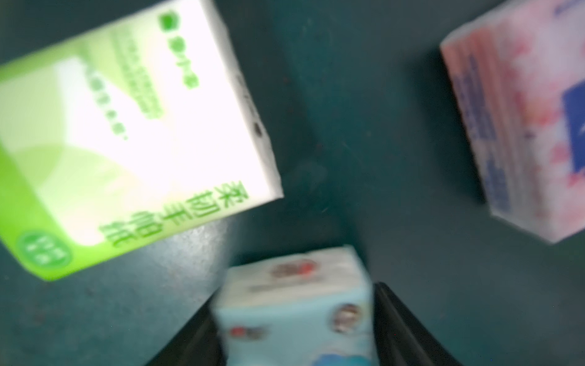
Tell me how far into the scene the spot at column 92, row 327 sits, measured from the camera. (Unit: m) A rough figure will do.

That's 0.10 meters.

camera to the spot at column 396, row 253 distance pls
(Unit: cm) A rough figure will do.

It's roughly 11 centimeters from the lens.

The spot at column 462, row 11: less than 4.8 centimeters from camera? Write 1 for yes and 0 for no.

0

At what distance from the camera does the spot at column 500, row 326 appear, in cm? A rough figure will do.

13 centimeters.

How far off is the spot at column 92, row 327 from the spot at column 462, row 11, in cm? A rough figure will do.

It comes to 21 centimeters.

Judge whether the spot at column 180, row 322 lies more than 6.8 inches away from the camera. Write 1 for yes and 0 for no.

0

